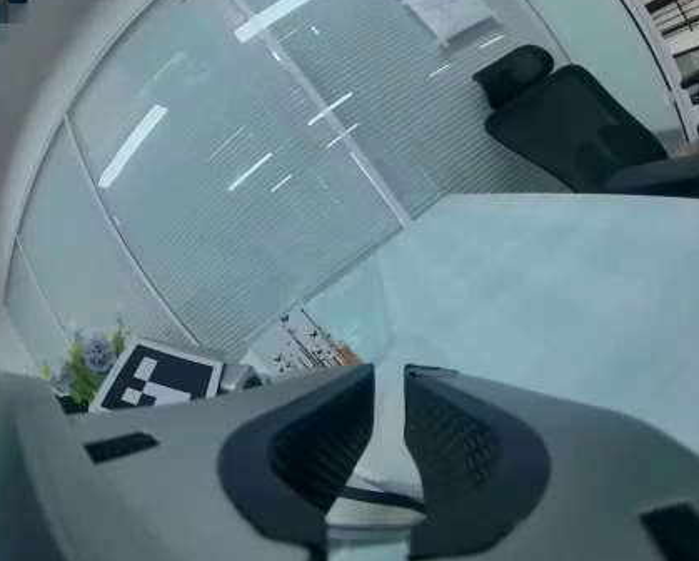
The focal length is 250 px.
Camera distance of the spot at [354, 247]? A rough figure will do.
~943 mm.
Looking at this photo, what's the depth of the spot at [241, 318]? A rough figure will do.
~1074 mm.
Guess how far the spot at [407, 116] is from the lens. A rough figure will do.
~781 mm.
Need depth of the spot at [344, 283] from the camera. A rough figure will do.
~858 mm.
